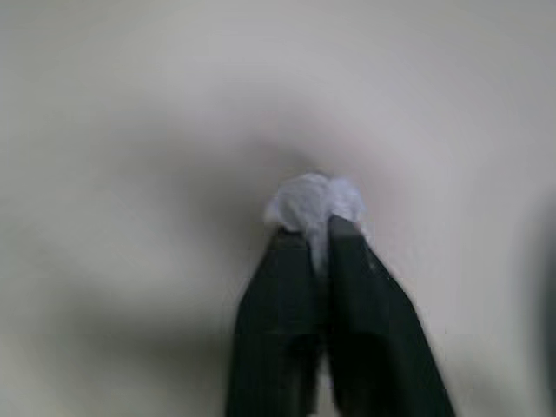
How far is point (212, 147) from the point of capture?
4.77 inches

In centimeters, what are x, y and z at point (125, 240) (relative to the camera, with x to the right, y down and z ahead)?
(-4.4, 1.0, 10.2)

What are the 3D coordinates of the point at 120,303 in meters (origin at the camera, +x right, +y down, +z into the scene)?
(-0.042, 0.026, 0.092)

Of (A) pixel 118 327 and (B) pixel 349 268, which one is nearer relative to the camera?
(B) pixel 349 268

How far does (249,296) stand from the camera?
0.210 ft

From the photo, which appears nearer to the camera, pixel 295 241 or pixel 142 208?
pixel 295 241

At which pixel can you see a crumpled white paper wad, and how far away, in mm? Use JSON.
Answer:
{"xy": [312, 197], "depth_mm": 86}

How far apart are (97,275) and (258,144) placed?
6.9 centimetres

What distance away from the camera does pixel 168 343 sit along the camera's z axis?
3.42 inches

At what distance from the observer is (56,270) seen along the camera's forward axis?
93 mm

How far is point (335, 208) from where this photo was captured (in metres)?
0.088

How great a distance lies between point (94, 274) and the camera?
0.095m

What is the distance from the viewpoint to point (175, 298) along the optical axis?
0.313 feet

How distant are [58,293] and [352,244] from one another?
0.254 feet

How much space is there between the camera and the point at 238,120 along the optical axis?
0.428 feet

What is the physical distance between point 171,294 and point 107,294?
0.017 metres

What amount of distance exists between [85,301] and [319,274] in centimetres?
6.3
